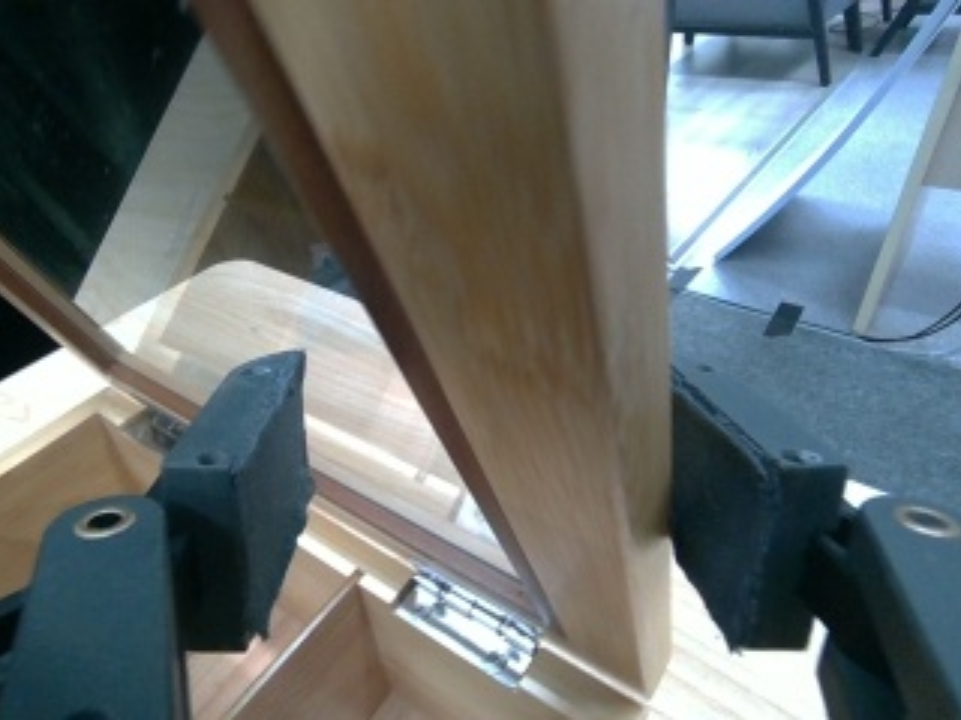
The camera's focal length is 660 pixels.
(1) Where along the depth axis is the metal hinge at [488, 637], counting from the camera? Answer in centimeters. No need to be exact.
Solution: 17 centimeters
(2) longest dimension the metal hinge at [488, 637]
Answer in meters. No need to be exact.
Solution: 0.04 meters
